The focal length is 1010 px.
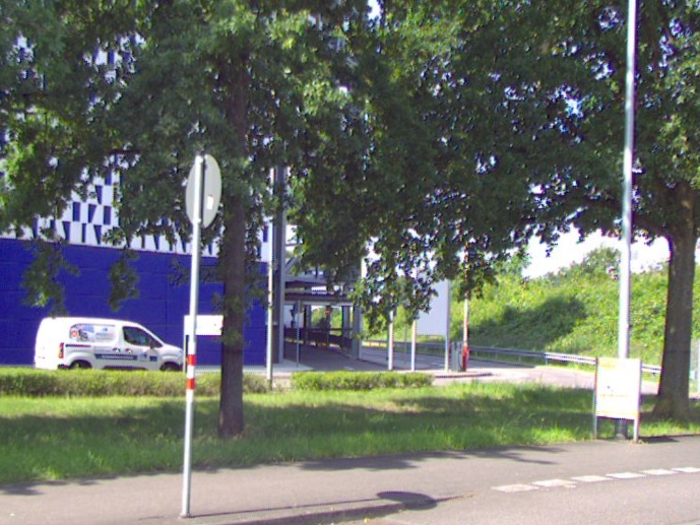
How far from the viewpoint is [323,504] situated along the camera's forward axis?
29.9ft

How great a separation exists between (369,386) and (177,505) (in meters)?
21.0

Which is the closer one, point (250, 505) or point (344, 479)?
point (250, 505)

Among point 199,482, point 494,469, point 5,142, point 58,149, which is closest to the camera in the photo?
point 199,482

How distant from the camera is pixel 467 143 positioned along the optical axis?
19421 millimetres

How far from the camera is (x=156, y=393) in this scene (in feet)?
77.6

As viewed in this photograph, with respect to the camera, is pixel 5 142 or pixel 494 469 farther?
pixel 5 142

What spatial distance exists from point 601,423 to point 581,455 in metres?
5.29

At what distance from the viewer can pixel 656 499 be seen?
407 inches

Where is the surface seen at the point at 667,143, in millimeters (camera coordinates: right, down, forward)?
(6185, -2203, 21242)

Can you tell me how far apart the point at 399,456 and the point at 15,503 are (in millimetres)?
5474

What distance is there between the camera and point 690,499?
10.5 m

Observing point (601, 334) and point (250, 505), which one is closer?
point (250, 505)

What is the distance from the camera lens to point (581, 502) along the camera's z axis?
9937mm

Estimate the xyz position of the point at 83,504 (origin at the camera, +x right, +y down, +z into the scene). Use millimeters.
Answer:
(-2303, 2005, 8389)

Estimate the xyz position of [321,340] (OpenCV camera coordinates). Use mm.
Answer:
(-2291, 5739, 77017)

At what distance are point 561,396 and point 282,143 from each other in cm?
1585

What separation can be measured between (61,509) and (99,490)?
3.15 feet

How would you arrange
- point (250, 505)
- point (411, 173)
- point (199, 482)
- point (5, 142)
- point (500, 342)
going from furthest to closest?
point (500, 342)
point (5, 142)
point (411, 173)
point (199, 482)
point (250, 505)

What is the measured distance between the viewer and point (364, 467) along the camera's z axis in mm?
11473

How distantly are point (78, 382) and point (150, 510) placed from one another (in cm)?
1457

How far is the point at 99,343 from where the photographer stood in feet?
85.8

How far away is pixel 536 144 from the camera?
1999cm
